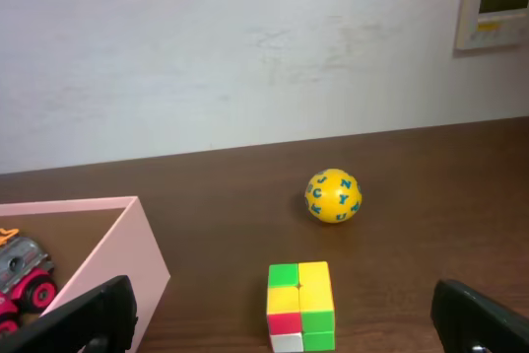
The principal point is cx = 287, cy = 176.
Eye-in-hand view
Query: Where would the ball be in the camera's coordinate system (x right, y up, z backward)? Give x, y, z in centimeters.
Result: (5.1, -1.6, -35.6)
